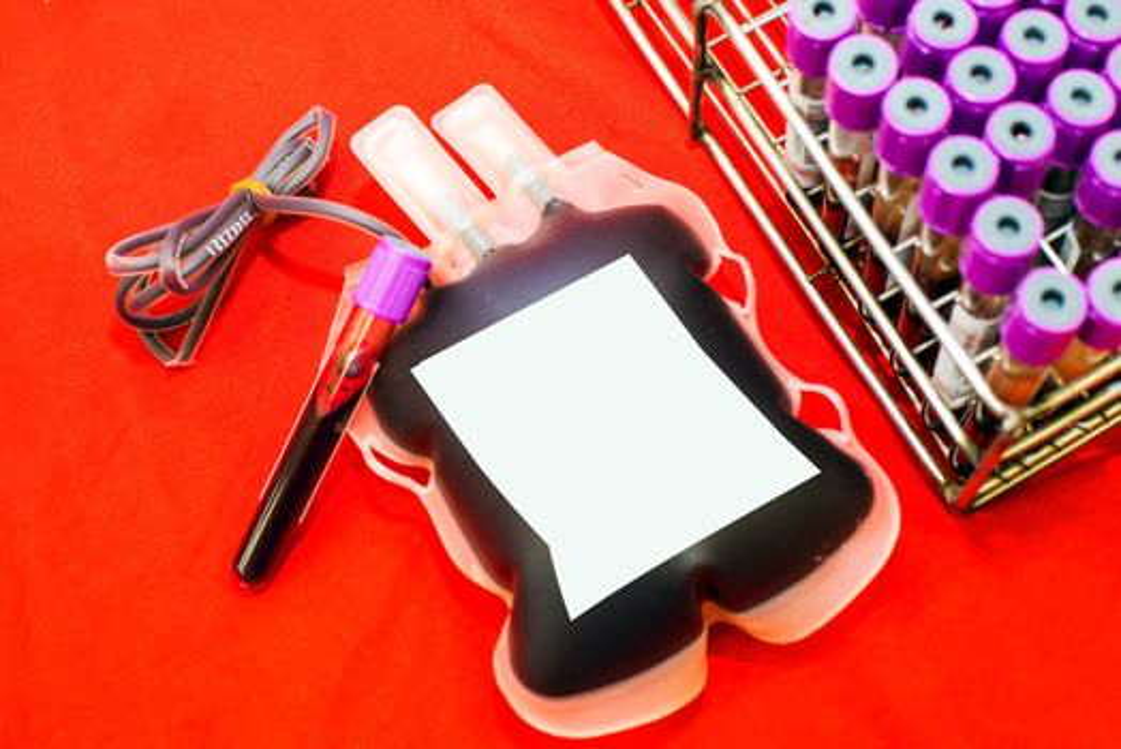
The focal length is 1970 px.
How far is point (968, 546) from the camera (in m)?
0.46
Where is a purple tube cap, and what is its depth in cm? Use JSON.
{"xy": [1002, 245], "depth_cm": 39.2}
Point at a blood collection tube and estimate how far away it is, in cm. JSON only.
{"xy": [332, 405], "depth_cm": 46.1}
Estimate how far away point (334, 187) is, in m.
0.51
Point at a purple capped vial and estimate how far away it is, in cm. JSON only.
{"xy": [987, 283], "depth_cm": 39.7}
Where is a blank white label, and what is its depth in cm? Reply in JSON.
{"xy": [610, 429], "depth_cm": 45.7}
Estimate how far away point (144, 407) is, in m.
0.49
